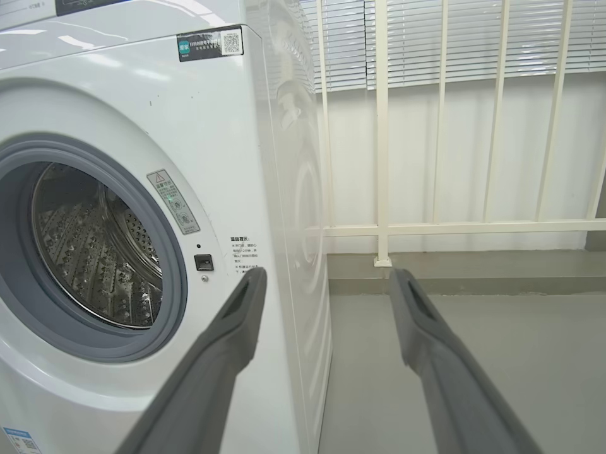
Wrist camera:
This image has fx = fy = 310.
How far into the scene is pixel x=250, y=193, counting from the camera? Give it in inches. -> about 13.0 inches
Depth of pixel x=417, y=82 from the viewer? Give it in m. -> about 1.016 metres
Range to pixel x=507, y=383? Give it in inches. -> about 27.5 inches
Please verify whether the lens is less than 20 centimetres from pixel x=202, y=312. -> no
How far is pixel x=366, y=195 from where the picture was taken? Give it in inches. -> about 44.7 inches
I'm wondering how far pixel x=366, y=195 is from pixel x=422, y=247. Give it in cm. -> about 34.9 centimetres
